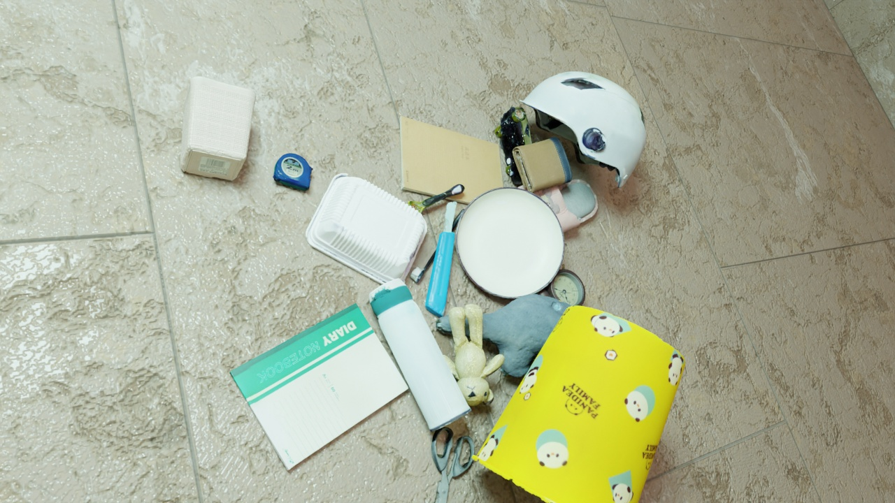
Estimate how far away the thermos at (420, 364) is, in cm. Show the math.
Opposite edges: (382, 284), (451, 423)
Actual size across the line of sight ≈ 22.8 cm
Apparent size = √((451 − 382)² + (423 − 284)²) = 155 px
Focal length ≈ 640 px
Distance from the camera = focal length × actual size / apparent size = 640 × 22.8 / 155 = 94.1 cm
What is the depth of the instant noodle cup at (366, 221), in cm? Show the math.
Opposite edges: (319, 204), (415, 255)
Actual size across the line of sight ≈ 16.9 cm
Apparent size = √((415 − 319)² + (255 − 204)²) = 109 px
Distance from the camera = focal length × actual size / apparent size = 640 × 16.9 / 109 = 99.2 cm
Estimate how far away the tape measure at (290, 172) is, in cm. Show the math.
Opposite edges: (273, 171), (311, 171)
Actual size across the line of sight ≈ 5.8 cm
Apparent size = 311 − 273 = 38 px
Distance from the camera = focal length × actual size / apparent size = 640 × 5.8 / 38 = 97.7 cm
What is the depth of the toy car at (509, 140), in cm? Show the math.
Opposite edges: (503, 113), (521, 185)
Actual size across the line of sight ≈ 14.0 cm
Apparent size = √((521 − 503)² + (185 − 113)²) = 74 px
Distance from the camera = focal length × actual size / apparent size = 640 × 14.0 / 74 = 121.1 cm
